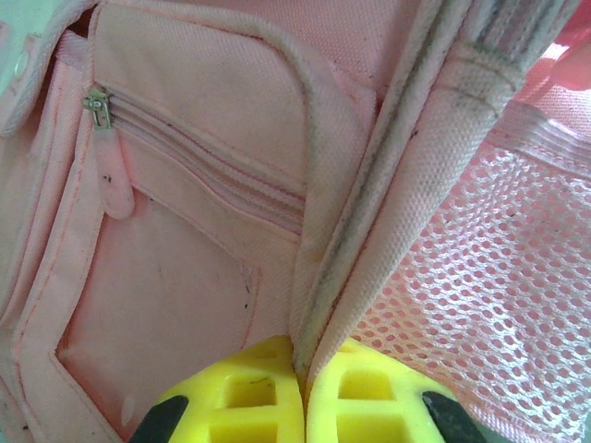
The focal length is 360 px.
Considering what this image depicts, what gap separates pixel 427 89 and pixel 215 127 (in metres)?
0.061

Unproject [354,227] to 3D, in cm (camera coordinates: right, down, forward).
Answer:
(1.1, 0.1, 7.3)

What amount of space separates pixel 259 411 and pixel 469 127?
2.41 inches

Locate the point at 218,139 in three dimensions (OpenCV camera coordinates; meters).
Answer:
(-0.023, -0.024, 0.104)

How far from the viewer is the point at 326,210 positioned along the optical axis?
3.28 inches

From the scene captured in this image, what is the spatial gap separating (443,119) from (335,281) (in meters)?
0.037

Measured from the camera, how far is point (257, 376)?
0.236 feet

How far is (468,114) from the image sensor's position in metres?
0.064

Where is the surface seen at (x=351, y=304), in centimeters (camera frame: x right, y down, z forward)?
(1.1, 1.6, 7.2)

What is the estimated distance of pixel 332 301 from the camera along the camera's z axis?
0.242ft

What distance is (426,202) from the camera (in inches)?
2.66

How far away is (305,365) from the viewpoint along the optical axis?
7.2 centimetres

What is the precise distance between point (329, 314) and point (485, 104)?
0.049 metres

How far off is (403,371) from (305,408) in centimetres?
2.2

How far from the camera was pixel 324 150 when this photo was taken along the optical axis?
3.25 inches

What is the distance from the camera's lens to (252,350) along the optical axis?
0.267 feet

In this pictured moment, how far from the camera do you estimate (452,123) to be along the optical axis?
6.5 cm
